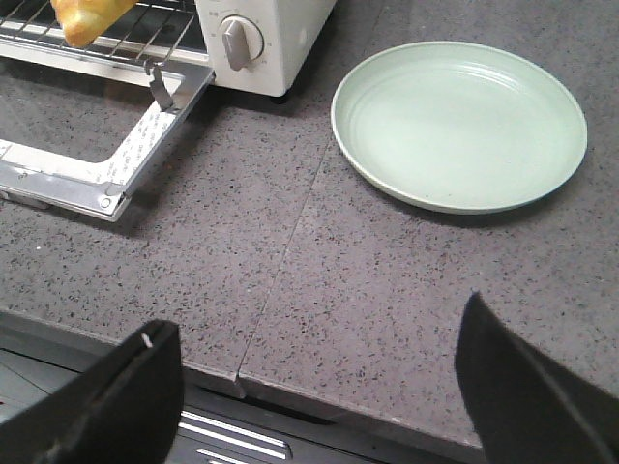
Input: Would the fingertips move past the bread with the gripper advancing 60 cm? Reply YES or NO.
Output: YES
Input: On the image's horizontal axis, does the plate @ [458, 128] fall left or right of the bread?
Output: right
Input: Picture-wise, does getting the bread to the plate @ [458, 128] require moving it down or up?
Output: down
